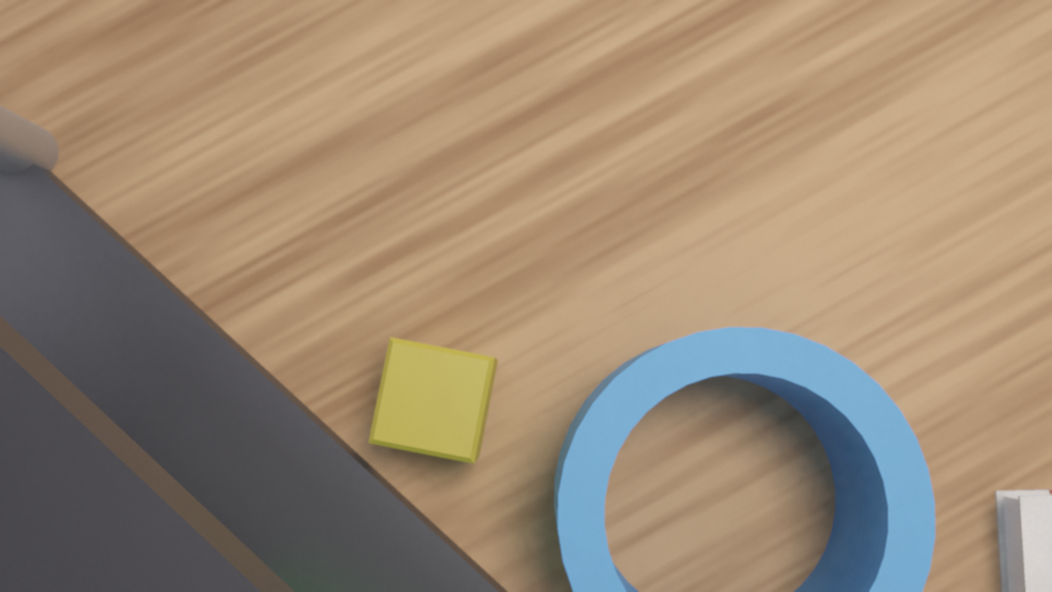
Question: How far back from the lens is the cube at column 433, row 400?
A) 292 millimetres
B) 592 millimetres
C) 71 millimetres
D) 144 millimetres
Answer: A

Question: How far is the point at column 273, row 304 from where the picture was taken?
A) 93 millimetres
B) 174 millimetres
C) 326 millimetres
D) 50 millimetres
Answer: C

Question: If I'm looking through this camera, how far away is the point at column 908, row 456?
A) 156 millimetres
B) 273 millimetres
Answer: B

Question: Say the depth of the point at column 779, row 483.
A) 1009 millimetres
B) 1794 millimetres
C) 320 millimetres
D) 568 millimetres
Answer: C

Question: How far do you reckon the point at column 865, row 405 is from the cube at column 433, row 400?
A) 59 millimetres
B) 119 millimetres
Answer: B

